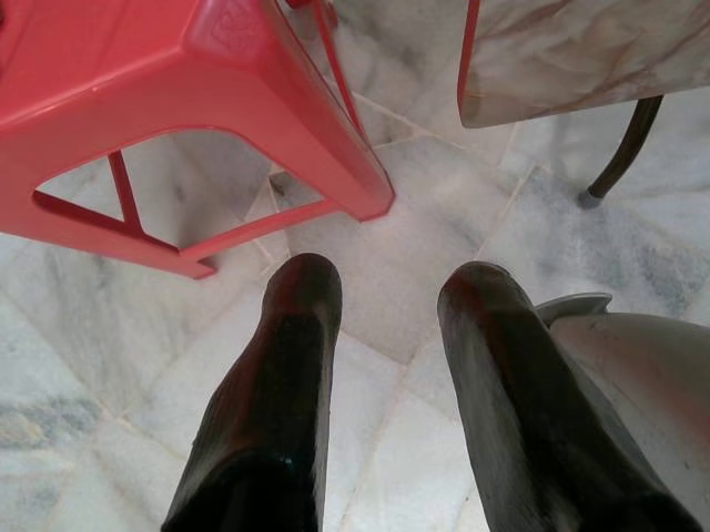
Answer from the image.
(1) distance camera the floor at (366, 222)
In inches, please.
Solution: roughly 25.9 inches
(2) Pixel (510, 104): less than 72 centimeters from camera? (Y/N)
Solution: Y
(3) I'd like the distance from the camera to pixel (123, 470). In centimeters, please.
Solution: roughly 71.4 centimeters
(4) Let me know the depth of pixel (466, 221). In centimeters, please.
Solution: roughly 63.8 centimeters
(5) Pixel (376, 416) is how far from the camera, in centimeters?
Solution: roughly 64.8 centimeters
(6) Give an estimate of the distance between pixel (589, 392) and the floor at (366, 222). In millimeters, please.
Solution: roughly 600 millimeters
